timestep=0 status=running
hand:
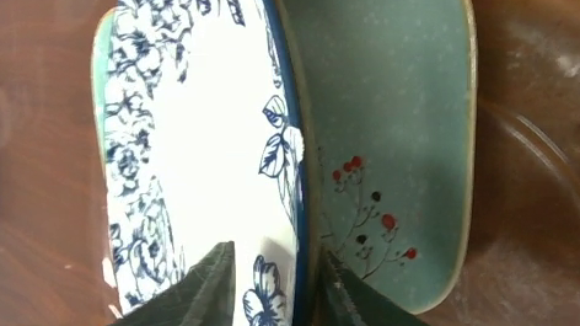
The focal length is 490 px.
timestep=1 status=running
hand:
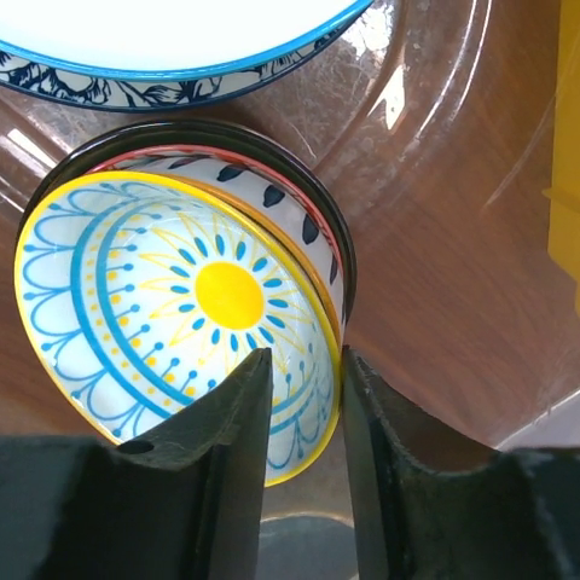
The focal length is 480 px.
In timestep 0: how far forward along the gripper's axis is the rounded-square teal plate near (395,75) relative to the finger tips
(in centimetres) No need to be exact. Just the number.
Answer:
7
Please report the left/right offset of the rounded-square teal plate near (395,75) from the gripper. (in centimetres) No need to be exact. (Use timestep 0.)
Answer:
right: 5
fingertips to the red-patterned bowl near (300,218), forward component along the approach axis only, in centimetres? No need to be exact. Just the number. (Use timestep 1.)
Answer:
3
